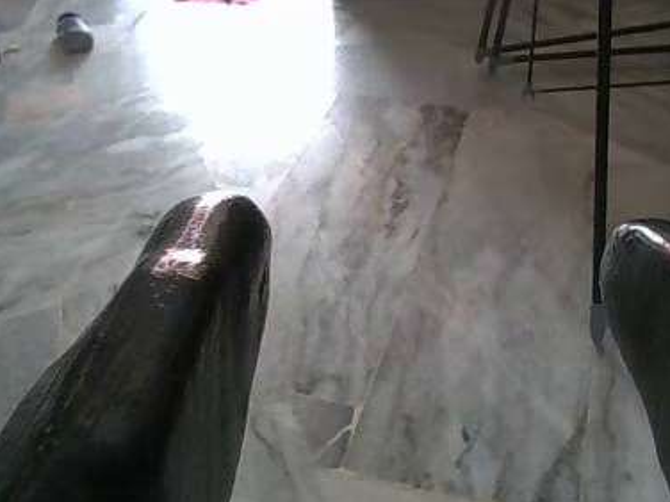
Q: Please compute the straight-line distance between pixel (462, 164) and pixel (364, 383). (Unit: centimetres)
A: About 50.8 centimetres
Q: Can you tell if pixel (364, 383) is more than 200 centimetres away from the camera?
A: Nope
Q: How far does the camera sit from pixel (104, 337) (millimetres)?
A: About 69 millimetres
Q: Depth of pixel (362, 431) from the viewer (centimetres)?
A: About 96.0 centimetres
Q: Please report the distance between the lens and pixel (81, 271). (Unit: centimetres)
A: About 119.8 centimetres
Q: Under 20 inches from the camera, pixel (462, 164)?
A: Nope
